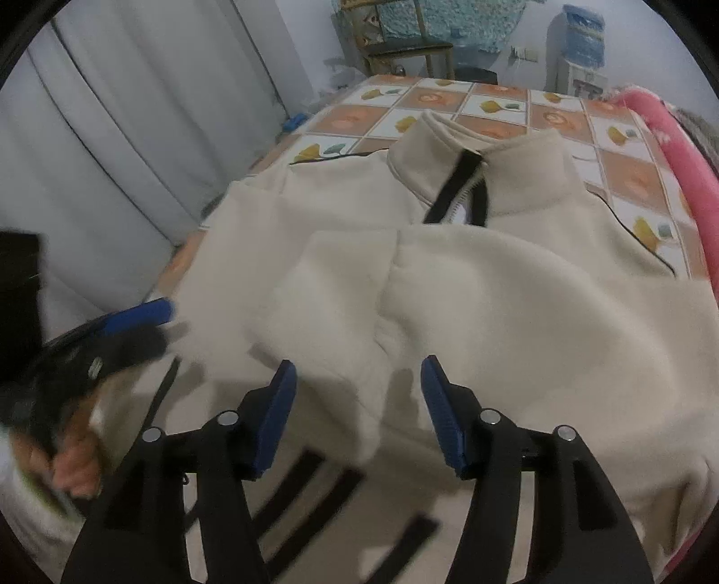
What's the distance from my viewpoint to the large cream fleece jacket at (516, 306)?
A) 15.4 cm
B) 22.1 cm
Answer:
A
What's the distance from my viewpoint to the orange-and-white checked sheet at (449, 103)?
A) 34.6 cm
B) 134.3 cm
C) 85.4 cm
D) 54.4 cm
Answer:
A
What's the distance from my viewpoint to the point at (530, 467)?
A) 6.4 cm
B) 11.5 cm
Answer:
A
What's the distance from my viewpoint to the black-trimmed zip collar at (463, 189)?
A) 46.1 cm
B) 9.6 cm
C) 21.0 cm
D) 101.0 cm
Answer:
C
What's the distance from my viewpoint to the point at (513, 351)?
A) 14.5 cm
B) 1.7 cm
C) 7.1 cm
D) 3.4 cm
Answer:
A
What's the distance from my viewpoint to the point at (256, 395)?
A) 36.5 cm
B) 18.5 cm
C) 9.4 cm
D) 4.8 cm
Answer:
C
